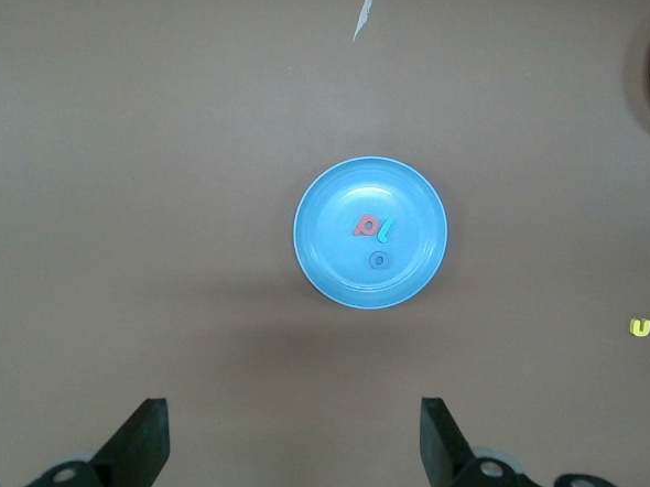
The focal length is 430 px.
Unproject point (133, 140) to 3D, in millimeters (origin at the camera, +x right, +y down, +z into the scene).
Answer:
(-250, -135, 556)

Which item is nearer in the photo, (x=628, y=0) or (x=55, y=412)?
(x=628, y=0)

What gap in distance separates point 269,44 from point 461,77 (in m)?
0.25

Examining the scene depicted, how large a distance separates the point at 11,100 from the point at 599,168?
30.59 inches

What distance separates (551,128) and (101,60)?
0.59m

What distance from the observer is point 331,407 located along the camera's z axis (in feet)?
1.98

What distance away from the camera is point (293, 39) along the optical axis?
1.776 ft

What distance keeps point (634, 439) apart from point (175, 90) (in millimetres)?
802

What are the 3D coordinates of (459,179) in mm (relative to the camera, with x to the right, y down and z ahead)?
(178, -85, 566)

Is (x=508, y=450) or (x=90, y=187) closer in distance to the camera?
(x=90, y=187)

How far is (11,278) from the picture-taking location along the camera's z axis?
1.895 ft

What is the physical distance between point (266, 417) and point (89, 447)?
26.1 centimetres

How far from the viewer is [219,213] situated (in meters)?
0.57

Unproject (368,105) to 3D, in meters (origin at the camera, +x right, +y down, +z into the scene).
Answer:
(0.056, -0.179, 0.553)

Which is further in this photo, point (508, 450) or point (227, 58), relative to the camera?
point (508, 450)

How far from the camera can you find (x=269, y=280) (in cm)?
58.0

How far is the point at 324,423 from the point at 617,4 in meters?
0.67

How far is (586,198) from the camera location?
1.869 ft

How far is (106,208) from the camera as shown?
1.859ft

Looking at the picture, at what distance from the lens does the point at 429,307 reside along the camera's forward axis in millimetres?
587

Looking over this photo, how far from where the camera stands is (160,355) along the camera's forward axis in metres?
0.59
